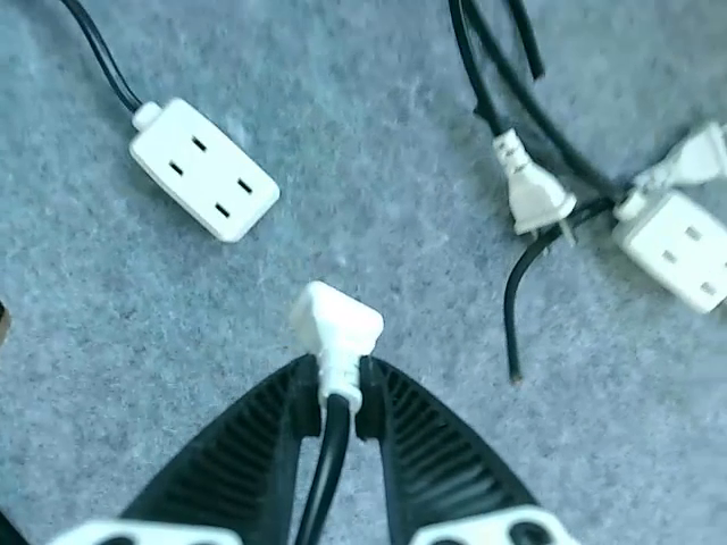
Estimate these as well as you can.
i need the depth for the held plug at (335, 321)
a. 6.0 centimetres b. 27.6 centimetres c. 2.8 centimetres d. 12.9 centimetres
d
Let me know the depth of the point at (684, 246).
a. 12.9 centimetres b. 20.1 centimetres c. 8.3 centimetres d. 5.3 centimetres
b
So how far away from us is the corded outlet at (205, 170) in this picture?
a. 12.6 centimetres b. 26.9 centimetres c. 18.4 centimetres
c
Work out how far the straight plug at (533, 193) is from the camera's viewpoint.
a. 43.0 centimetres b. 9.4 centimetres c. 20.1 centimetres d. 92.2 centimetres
c
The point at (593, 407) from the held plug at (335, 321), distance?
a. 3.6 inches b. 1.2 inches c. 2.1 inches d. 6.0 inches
d
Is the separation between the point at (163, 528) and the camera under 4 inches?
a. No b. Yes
b
